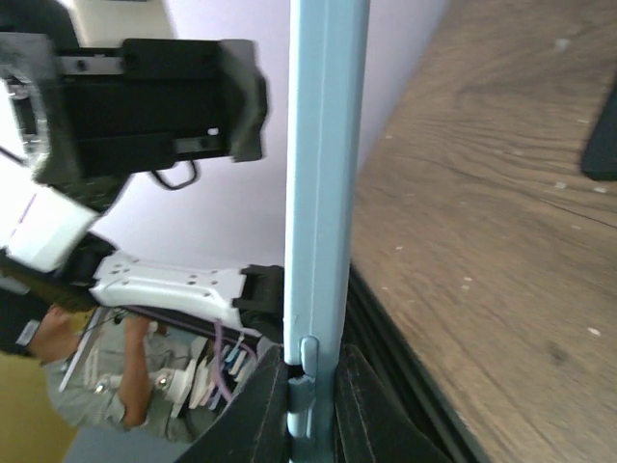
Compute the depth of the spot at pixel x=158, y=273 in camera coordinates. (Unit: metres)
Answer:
0.490
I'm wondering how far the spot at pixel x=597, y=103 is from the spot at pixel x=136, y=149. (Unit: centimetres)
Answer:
34.2
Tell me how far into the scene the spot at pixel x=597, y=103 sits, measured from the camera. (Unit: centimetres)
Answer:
29.7
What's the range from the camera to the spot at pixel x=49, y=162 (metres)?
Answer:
0.173
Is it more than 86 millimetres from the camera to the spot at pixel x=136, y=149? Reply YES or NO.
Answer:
YES
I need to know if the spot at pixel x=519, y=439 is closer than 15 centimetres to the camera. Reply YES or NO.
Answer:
NO
